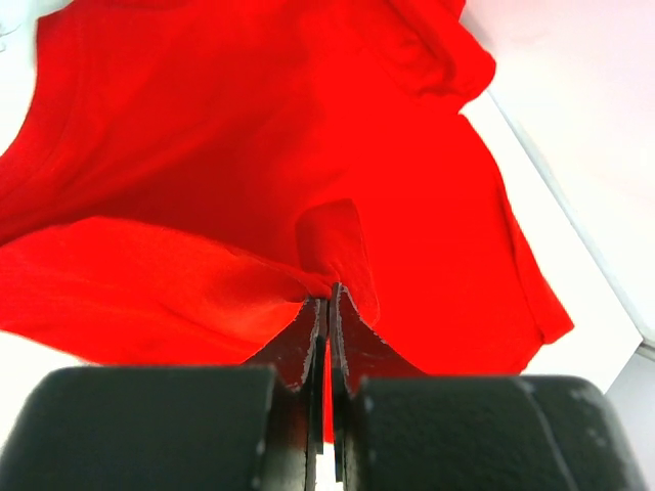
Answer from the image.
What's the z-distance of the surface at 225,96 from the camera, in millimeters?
281 mm
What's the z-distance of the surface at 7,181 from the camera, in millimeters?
240 mm
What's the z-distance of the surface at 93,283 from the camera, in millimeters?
264 mm
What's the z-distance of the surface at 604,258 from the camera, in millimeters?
549 mm
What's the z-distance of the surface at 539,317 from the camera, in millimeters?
529 mm
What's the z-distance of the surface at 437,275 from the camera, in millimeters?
427 mm
